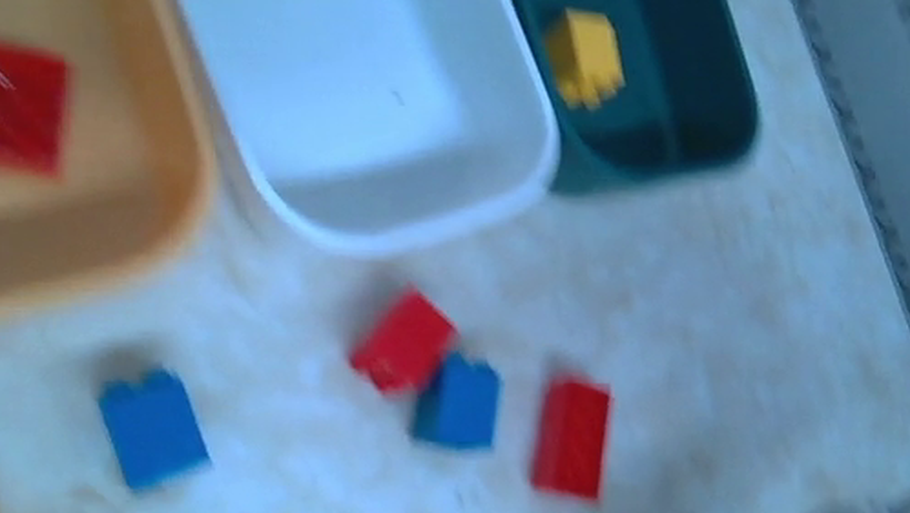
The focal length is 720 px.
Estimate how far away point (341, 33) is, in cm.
39.2
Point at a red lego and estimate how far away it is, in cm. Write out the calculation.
Pixel: (20, 106)
Edges: (13, 168), (26, 47)
Size in the image = √((26 - 13)² + (168 - 47)²) = 122 px
Real size ≈ 5.1 cm
Depth = focal length · real size / size in the image = 720 · 5.1 / 122 = 30.1 cm
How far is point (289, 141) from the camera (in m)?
0.365
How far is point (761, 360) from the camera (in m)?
0.499
